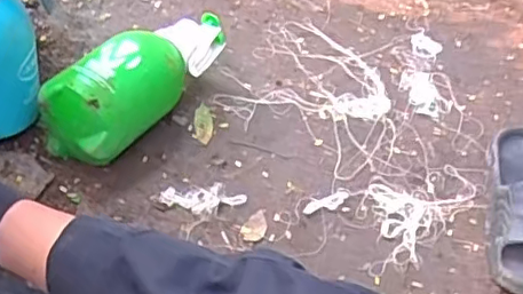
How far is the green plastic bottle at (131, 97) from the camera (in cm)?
90.7
